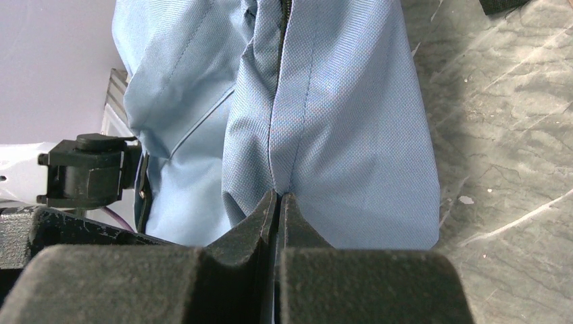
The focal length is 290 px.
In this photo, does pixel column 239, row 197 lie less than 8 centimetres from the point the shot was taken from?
No
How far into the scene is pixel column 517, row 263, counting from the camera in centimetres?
Approximately 18.3 centimetres
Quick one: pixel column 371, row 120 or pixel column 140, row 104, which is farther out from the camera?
Pixel column 140, row 104
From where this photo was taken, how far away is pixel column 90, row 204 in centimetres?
Approximately 33.6 centimetres
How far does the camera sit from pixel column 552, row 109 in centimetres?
Approximately 17.1 centimetres
